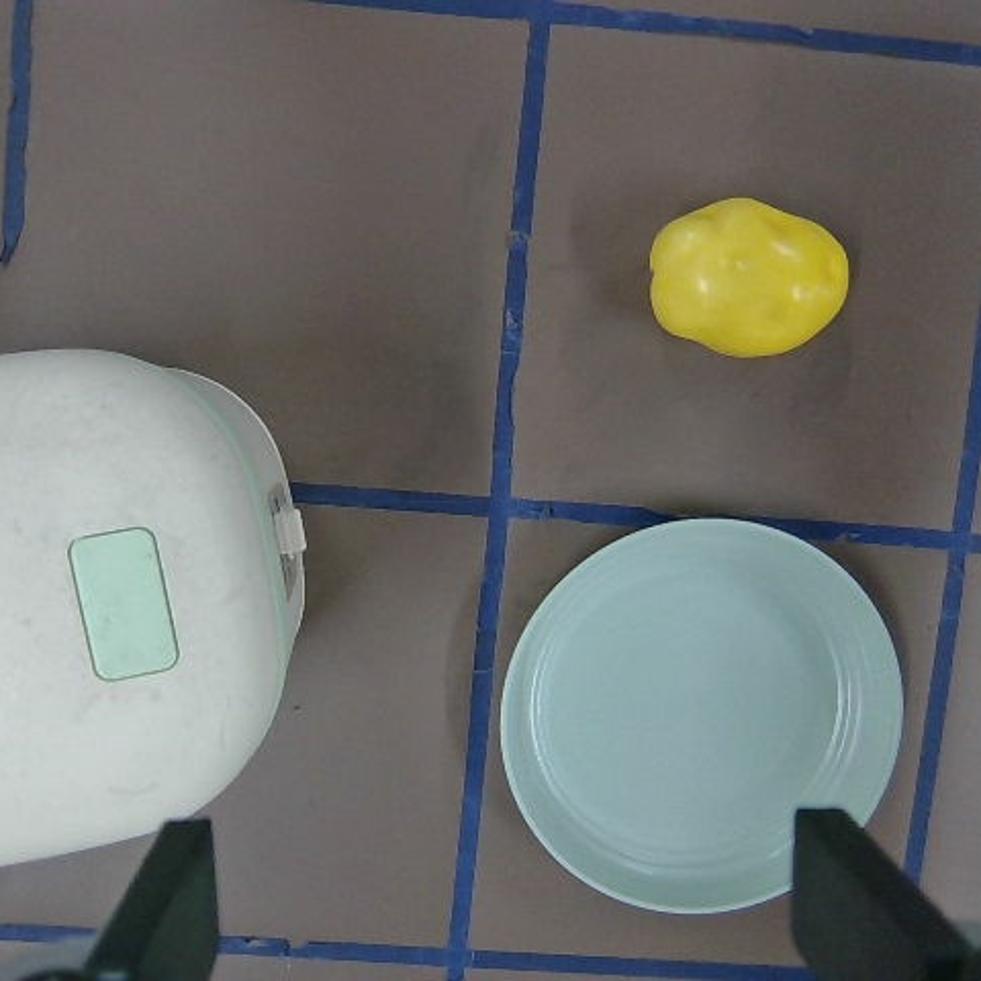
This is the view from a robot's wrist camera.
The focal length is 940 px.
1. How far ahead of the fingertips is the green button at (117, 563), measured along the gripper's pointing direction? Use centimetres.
~13.0 cm
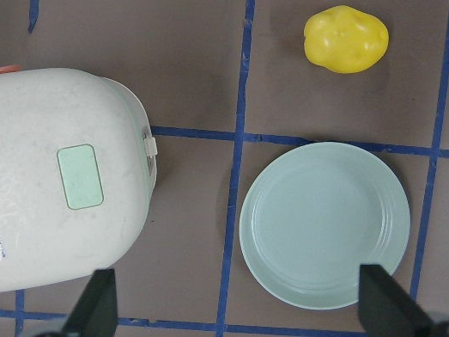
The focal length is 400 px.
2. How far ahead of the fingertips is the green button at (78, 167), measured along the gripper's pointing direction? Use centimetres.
~12.6 cm
